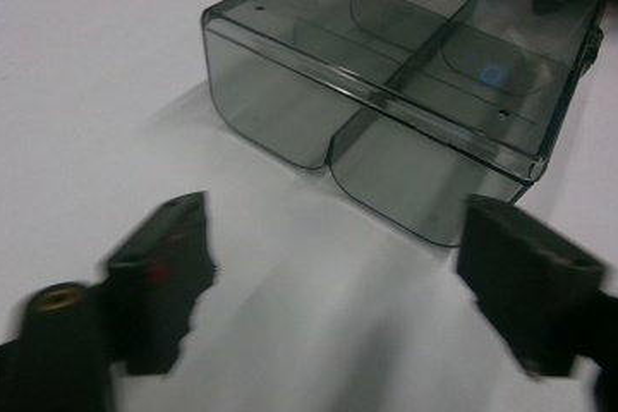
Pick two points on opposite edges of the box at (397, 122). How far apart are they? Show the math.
Real size ≈ 12.4 cm
Endpoints: (225, 122), (562, 122)
Size in pixels = 562 − 225 = 337 px
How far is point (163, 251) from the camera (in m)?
0.070
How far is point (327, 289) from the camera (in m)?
0.127
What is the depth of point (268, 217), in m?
0.143
